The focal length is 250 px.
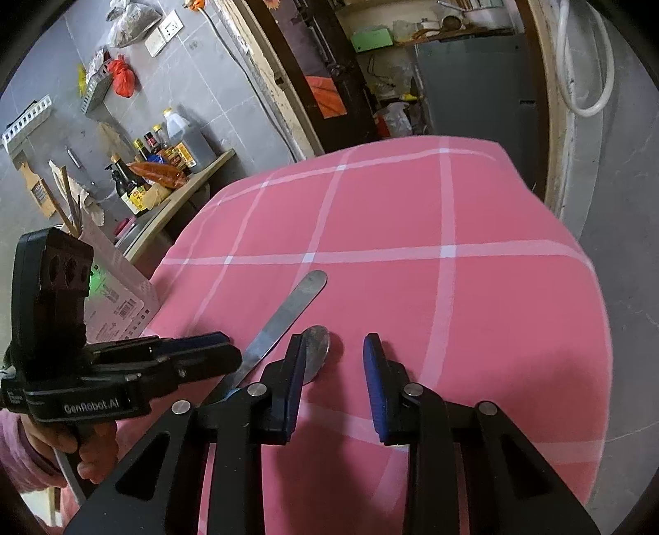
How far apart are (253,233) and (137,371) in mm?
180

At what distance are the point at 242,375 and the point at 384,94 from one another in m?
1.93

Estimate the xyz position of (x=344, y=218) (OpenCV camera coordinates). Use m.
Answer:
(0.011, -0.047, 0.195)

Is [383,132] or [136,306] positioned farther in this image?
[383,132]

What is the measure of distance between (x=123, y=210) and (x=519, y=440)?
1216 mm

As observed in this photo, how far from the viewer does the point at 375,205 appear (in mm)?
187

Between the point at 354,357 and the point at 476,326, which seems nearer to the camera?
the point at 476,326

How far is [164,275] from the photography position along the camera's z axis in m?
0.31

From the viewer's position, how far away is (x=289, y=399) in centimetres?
7.5

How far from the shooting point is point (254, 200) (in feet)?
0.92

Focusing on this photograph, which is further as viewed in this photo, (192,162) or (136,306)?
(192,162)

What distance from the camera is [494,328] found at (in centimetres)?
9.7

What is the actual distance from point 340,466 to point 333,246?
5.68 inches

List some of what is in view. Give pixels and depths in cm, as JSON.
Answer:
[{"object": "perforated white basket", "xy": [119, 288], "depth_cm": 21.0}]

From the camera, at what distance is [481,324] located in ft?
0.34

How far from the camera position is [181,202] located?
21.86 inches

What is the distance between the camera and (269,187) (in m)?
0.28

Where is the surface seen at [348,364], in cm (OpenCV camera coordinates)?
(0.9, 4.3, 12.2)
